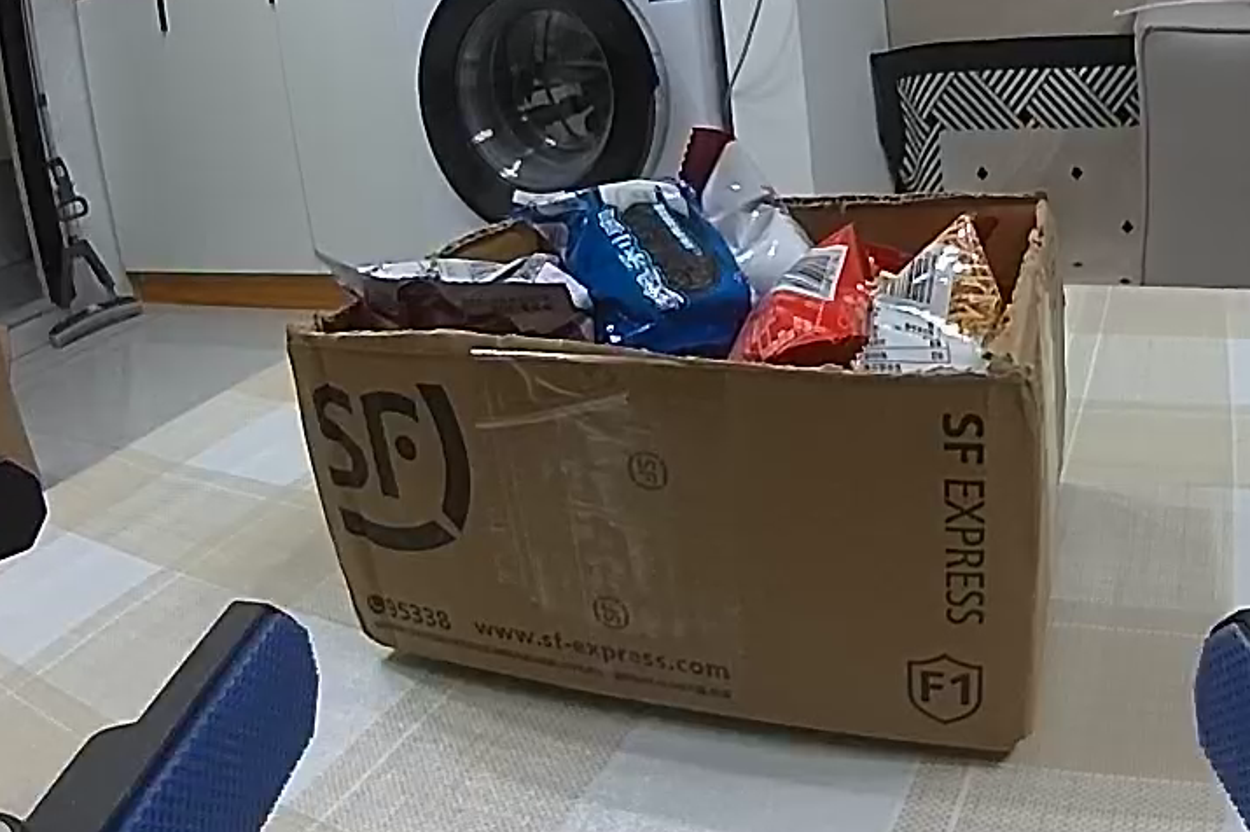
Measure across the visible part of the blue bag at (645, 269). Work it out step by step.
Real span: about 3.9 cm
Endpoints: (593, 299), (716, 230)
Span in the image = sqrt((716 - 593)^2 + (299 - 230)^2) = 141 px
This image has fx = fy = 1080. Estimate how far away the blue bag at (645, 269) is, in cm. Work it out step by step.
Depth = focal length * real span / span in the image = 1080 * 3.9 / 141 = 29.9 cm
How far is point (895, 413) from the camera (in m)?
0.232
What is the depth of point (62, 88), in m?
2.536
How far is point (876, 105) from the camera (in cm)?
235.7
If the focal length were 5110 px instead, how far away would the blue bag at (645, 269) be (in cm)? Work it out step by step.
Depth = focal length * real span / span in the image = 5110 * 3.9 / 141 = 141.3 cm
